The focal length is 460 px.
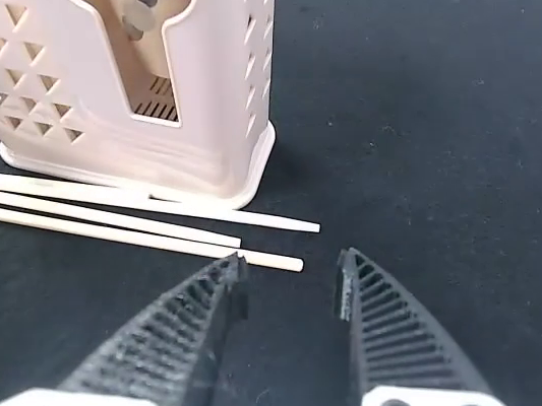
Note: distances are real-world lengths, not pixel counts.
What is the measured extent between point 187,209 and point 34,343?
83mm

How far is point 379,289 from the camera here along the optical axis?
114 millimetres

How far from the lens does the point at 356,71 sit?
0.899 ft

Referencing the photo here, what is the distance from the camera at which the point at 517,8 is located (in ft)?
1.012

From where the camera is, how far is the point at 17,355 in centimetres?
18.7

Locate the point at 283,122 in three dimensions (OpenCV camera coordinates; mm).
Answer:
(7, -45, 252)

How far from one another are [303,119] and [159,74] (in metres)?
0.094

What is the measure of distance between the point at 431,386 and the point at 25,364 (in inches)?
6.41

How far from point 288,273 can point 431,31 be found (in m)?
0.194

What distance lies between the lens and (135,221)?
0.219 metres

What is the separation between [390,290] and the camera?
113mm

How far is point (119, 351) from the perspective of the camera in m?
0.094

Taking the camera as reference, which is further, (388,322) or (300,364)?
(300,364)

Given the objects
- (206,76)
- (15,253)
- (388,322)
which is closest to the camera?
(388,322)

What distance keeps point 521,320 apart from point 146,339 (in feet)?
0.529

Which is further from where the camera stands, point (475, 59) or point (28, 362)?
point (475, 59)

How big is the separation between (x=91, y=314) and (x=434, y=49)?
0.803ft

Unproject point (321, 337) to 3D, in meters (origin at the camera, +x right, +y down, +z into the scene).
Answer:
(0.021, 0.054, 0.189)

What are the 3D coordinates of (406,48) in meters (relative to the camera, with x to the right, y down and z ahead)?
(0.085, -0.097, 0.286)

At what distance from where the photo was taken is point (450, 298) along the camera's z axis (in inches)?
7.77

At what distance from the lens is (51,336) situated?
7.54 inches

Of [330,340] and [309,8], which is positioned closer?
[330,340]

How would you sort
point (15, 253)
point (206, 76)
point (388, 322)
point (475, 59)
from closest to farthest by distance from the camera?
point (388, 322) → point (206, 76) → point (15, 253) → point (475, 59)
